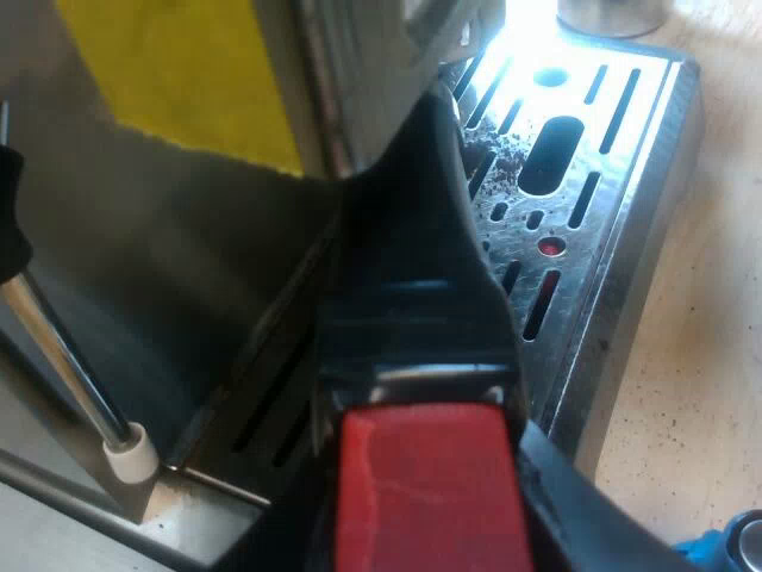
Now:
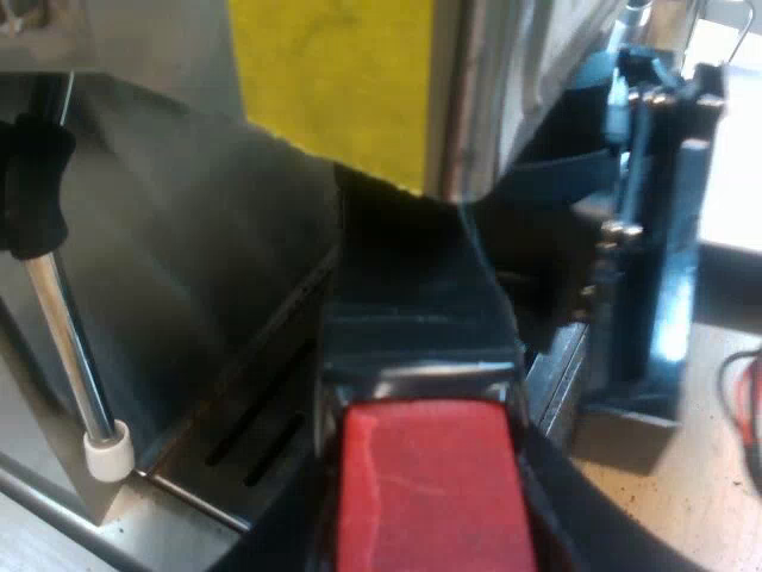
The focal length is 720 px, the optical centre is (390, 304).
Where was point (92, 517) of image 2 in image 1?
[130, 517]
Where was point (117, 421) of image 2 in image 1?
[131, 423]
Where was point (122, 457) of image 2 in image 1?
[144, 457]
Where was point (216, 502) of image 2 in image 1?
[247, 486]
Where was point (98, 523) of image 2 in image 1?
[138, 522]
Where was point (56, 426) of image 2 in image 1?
[72, 436]
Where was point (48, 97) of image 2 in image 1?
out of view
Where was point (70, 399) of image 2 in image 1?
[81, 410]
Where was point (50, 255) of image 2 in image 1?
[20, 276]
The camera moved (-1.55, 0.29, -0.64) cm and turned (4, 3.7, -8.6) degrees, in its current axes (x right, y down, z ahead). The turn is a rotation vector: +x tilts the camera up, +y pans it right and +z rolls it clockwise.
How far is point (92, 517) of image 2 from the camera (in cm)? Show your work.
Same point in image 1: (130, 517)
Lens distortion: small
Corrected for the turn = (130, 517) rotated by (-4, -3.7, 8.6) degrees = (35, 532)
Disparity in x = 35 - 92 = -57 px
Pixels from centre = 35 - 390 = -355 px
Depth = (focal length * move right - pixels from centre * move ahead) / disparity = (720 * (-1.55) - (-355) * (-0.64)) / (-57) = (-1116 - 227.2) / (-57) = -1343.2 / (-57) = 23.6 cm
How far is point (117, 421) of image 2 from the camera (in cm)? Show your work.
Same point in image 1: (131, 423)
Lens distortion: small
Corrected for the turn = (131, 423) rotated by (-4, -3.7, 8.6) degrees = (54, 434)
Disparity in x = 54 - 117 = -63 px
Pixels from centre = 54 - 390 = -336 px
Depth = (focal length * move right - pixels from centre * move ahead) / disparity = (720 * (-1.55) - (-336) * (-0.64)) / (-63) = (-1116 - 215.04) / (-63) = -1331.04 / (-63) = 21.1 cm
